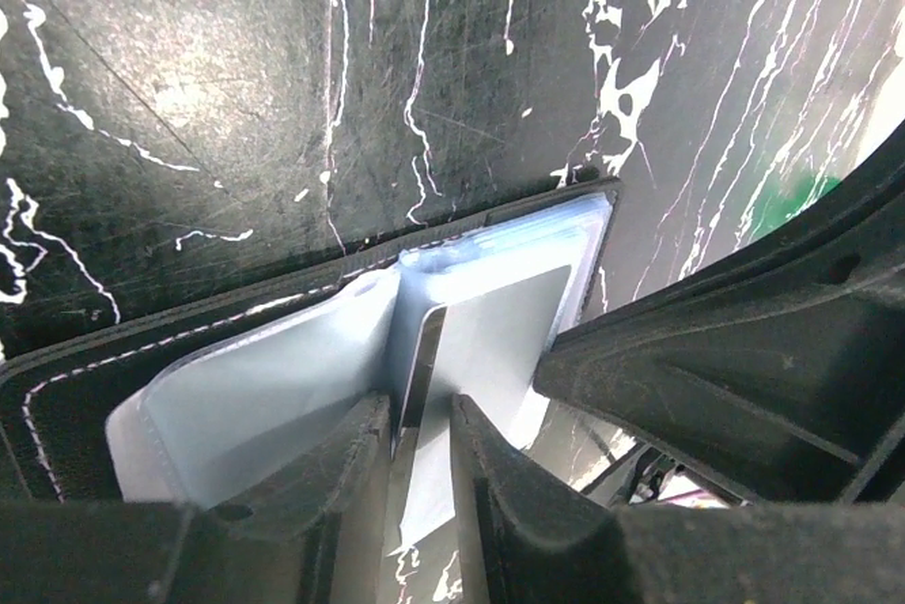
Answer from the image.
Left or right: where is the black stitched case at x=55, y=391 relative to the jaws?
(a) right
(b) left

(b)

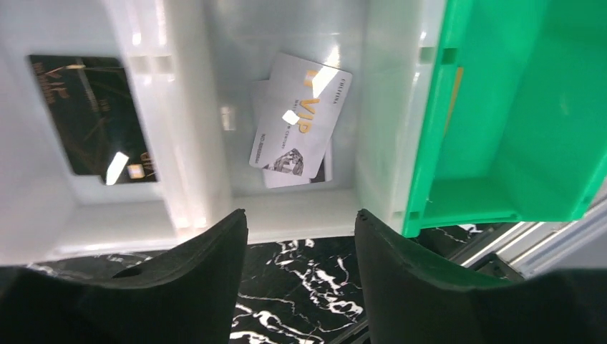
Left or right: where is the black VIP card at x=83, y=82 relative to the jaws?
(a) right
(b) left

(b)

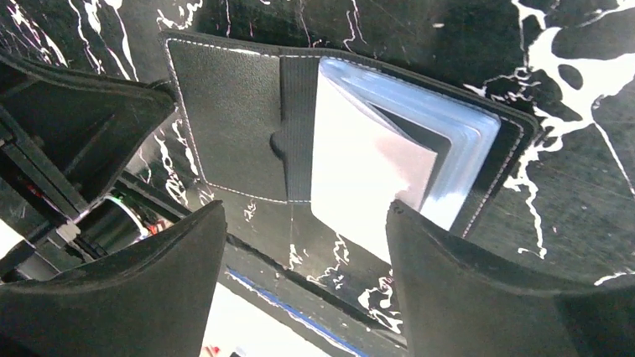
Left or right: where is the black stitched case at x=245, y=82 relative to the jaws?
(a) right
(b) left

(b)

